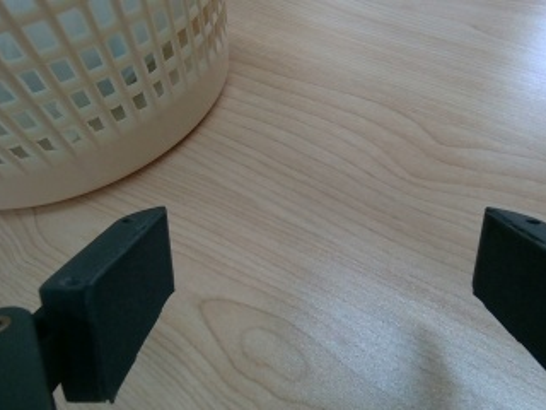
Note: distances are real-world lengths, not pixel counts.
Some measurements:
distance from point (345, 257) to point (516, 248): 71 millimeters
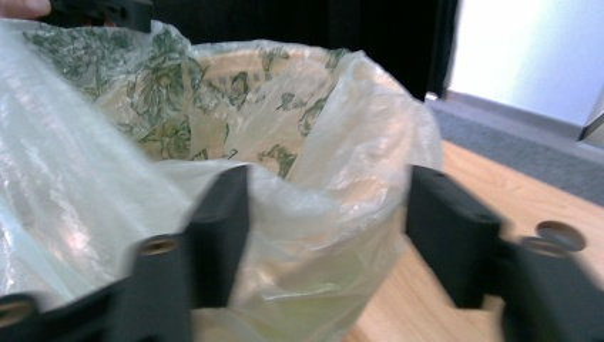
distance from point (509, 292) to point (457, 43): 1973 millimeters
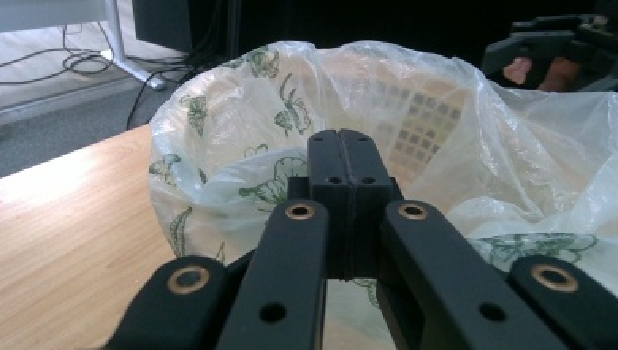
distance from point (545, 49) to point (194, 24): 1800 millimeters
